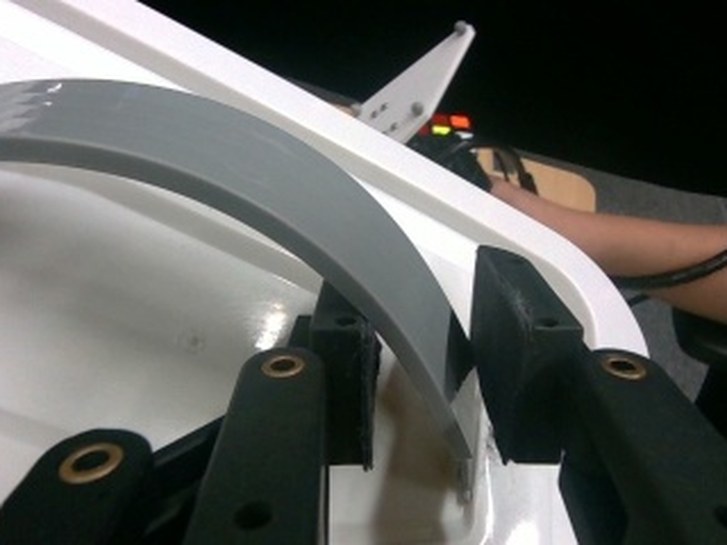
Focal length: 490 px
From where this photo was taken, how far away is pixel (541, 423), in inches?
I'd say 3 inches.

From where this photo was taken, how far away is pixel (644, 250), in inches?
I'd say 14 inches.

From where this photo was taken, how far away is pixel (157, 169), in inches?
I'd say 3 inches.

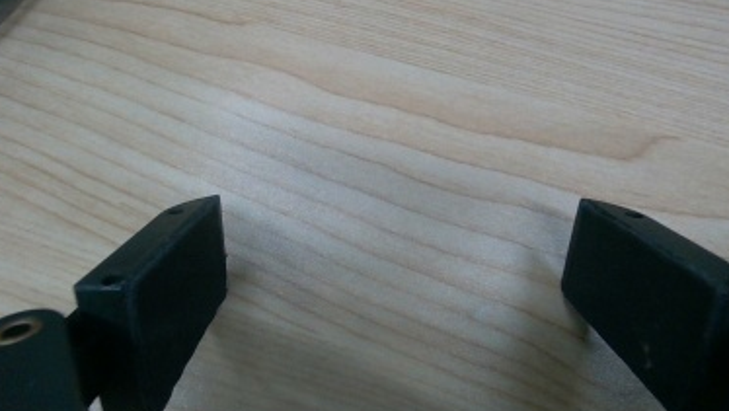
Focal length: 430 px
From where this photo was taken, how far away is pixel (96, 133), in inches?
I'd say 5 inches.

From where this photo was taken, how far away is pixel (295, 184), in inches?
I'd say 4 inches.

From where this photo was taken, how far away is pixel (507, 215), in inches?
I'd say 4 inches.

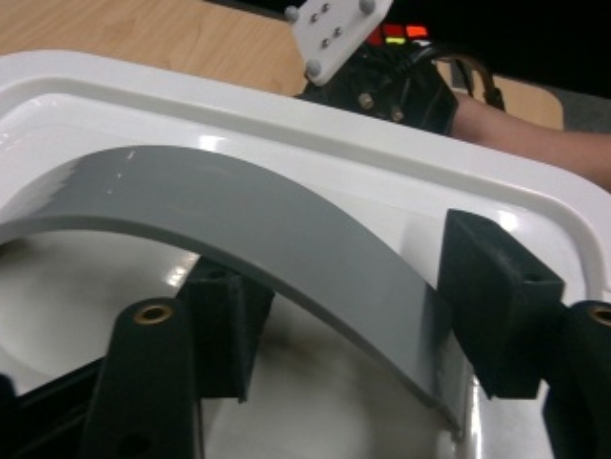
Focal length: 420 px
From where this photo was taken, how far away is pixel (155, 79), in inches?
I'd say 6 inches.

From where this photo was taken, how far away is the handle @ (228, 205), in inches?
I'd say 3 inches.

From where this photo was taken, how far away is pixel (86, 46), in inches?
I'd say 15 inches.

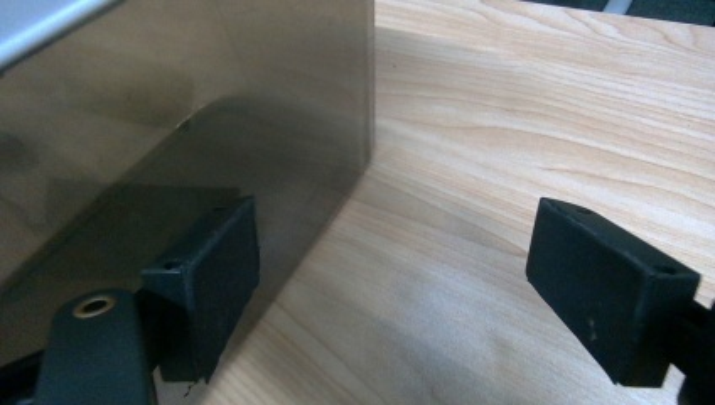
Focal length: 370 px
From where this photo was taken, how far away is pixel (697, 26), in inches?
I'd say 8 inches.

From where this photo was taken, how far away is pixel (483, 102), in inches?
I'd say 8 inches.

From where this photo was taken, how far away is pixel (454, 326), in inches?
I'd say 5 inches.

